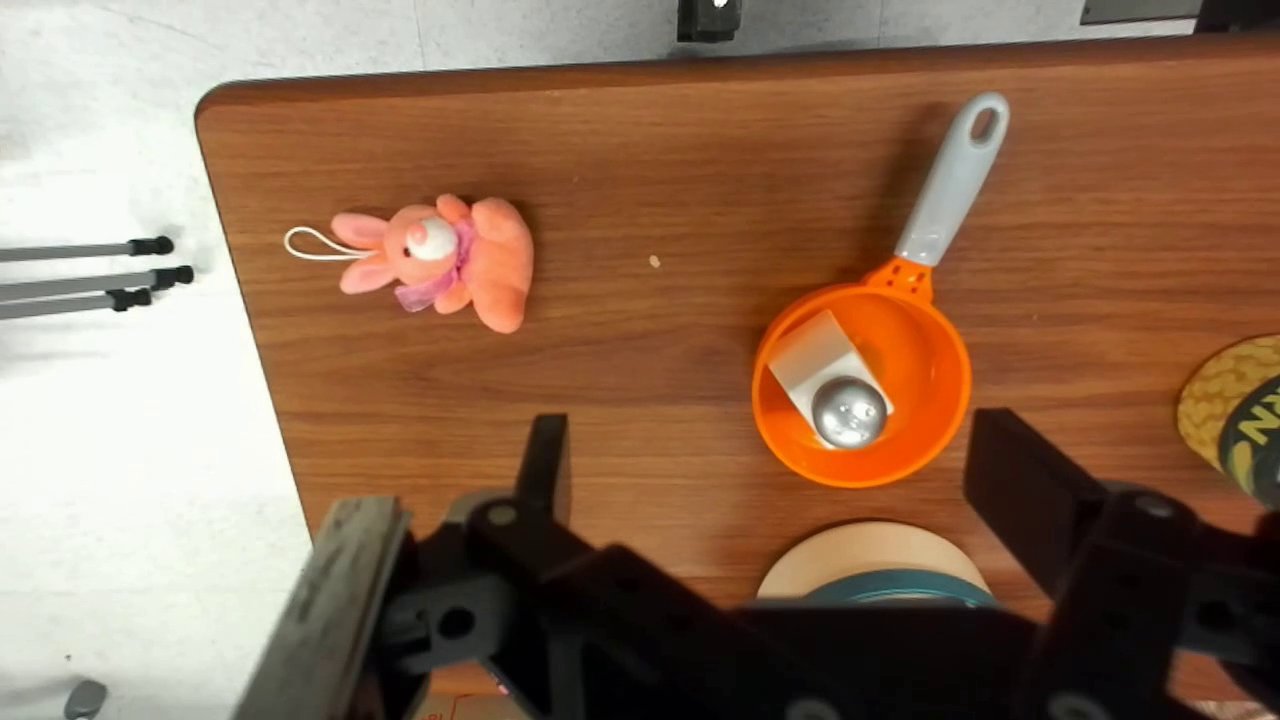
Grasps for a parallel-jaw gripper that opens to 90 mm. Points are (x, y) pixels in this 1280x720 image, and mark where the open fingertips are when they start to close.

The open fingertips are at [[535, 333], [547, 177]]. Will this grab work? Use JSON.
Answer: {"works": false, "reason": "slips"}

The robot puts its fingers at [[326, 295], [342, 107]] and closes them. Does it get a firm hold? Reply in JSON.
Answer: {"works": false, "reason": "slips"}

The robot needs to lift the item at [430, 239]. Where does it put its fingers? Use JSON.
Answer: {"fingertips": [[432, 317], [435, 159]]}

